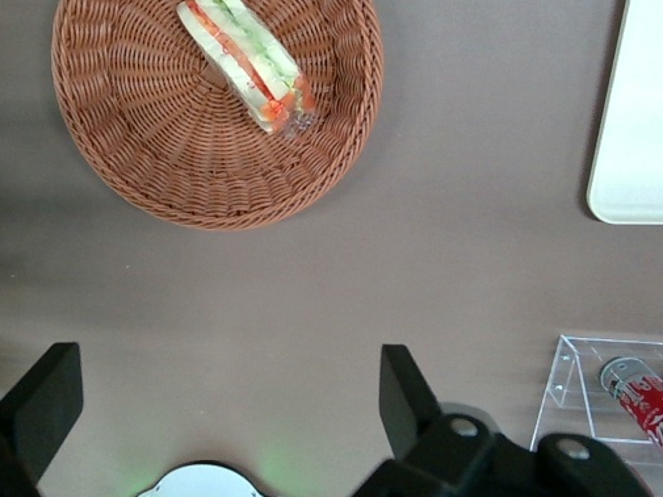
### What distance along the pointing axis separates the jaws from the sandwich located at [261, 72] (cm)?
I'd say 24.1 cm.

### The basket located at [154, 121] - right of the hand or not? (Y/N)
N

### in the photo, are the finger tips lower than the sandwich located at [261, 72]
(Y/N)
Y.

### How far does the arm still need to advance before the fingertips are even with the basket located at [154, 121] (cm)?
That'd be 35.8 cm.

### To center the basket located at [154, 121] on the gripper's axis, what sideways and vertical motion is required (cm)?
You'd move 10.4 cm to the left and 6.0 cm up.

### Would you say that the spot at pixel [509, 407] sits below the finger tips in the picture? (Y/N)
Y.

